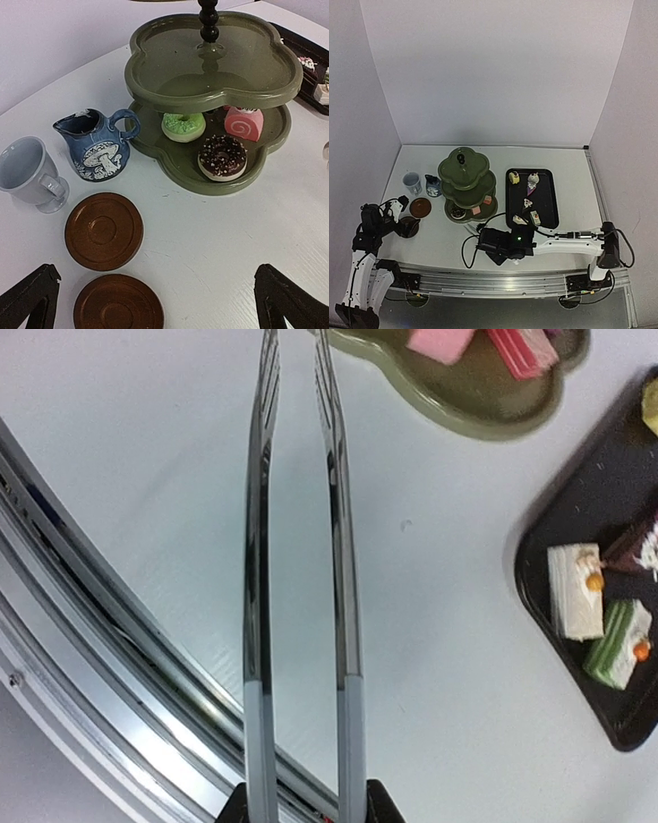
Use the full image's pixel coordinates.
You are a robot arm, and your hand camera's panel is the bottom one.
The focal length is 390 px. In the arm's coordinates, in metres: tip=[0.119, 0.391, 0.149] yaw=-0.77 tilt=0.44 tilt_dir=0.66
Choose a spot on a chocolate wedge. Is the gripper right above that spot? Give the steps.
Chocolate wedge: at (639, 546)
Spot straight below the gripper: (294, 677)
Offset right in the image ≈ 0.271 m
Offset up in the image ≈ 0.088 m
Image right, in the arm's axes = (cos(yaw), sin(yaw)) = (cos(-0.77), sin(-0.77)) = (0.718, -0.696)
Image up, in the arm's axes = (-sin(yaw), cos(yaw)) = (0.696, 0.718)
Move = offset right × image right + offset up × image up = 0.271 × (0.718, -0.696) + 0.088 × (0.696, 0.718) = (0.256, -0.125) m
Target = tip + move = (0.119, 0.391) + (0.256, -0.125) = (0.375, 0.266) m
Length of the move = √(0.256² + (-0.125)²) = 0.285 m
Lined up (within 0.02 m)? 0.285 ≥ 0.02, so no
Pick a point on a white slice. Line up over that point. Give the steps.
White slice: at (576, 590)
Spot straight below the gripper: (294, 677)
Offset right in the image ≈ 0.192 m
Offset up in the image ≈ 0.054 m
Image right, in the arm's axes = (cos(yaw), sin(yaw)) = (cos(-0.77), sin(-0.77)) = (0.718, -0.696)
Image up, in the arm's axes = (-sin(yaw), cos(yaw)) = (0.696, 0.718)
Move = offset right × image right + offset up × image up = 0.192 × (0.718, -0.696) + 0.054 × (0.696, 0.718) = (0.175, -0.095) m
Target = tip + move = (0.119, 0.391) + (0.175, -0.095) = (0.294, 0.296) m
Length of the move = √(0.175² + (-0.095)²) = 0.199 m
Lined up to begin with (within 0.02 m)? 0.199 ≥ 0.02, so no
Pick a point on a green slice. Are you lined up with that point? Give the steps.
Green slice: at (618, 643)
Spot straight below the gripper: (294, 677)
Offset right in the image ≈ 0.244 m
Offset up in the image ≈ 0.013 m
Image right, in the arm's axes = (cos(yaw), sin(yaw)) = (cos(-0.77), sin(-0.77)) = (0.718, -0.696)
Image up, in the arm's axes = (-sin(yaw), cos(yaw)) = (0.696, 0.718)
Move = offset right × image right + offset up × image up = 0.244 × (0.718, -0.696) + 0.013 × (0.696, 0.718) = (0.184, -0.160) m
Target = tip + move = (0.119, 0.391) + (0.184, -0.160) = (0.303, 0.231) m
Length of the move = √(0.184² + (-0.160)²) = 0.244 m
Lined up (within 0.02 m)? 0.244 ≥ 0.02, so no
